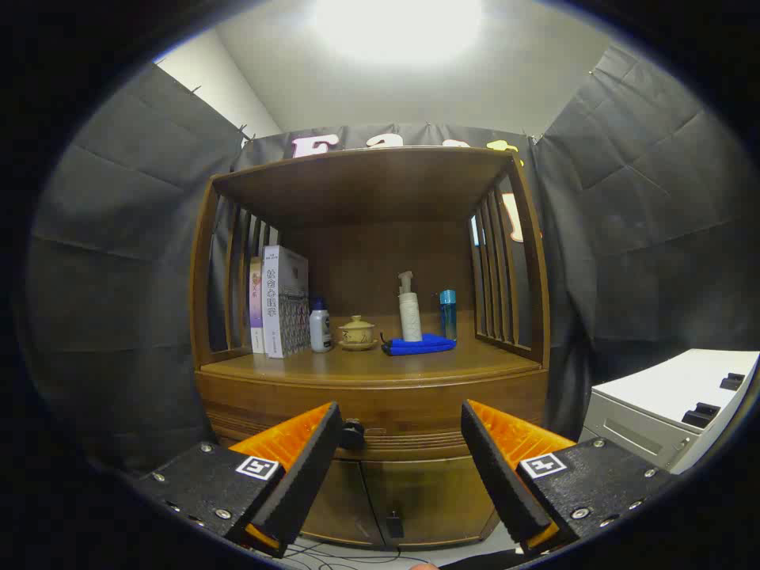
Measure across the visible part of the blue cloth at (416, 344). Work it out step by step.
True size ≈ 15.9 cm
Edge pixels: (383, 348), (453, 340)
Size in the image = √((453 - 383)² + (348 - 340)²) = 70 px
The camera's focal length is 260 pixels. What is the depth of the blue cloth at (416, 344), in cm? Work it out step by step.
Depth = focal length × true size / size in the image = 260 × 15.9 / 70 = 59.1 cm
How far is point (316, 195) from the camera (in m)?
0.575
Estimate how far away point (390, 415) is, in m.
0.323
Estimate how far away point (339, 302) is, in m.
0.721
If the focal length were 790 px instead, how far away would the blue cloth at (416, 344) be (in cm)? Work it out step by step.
Depth = focal length × true size / size in the image = 790 × 15.9 / 70 = 179.4 cm
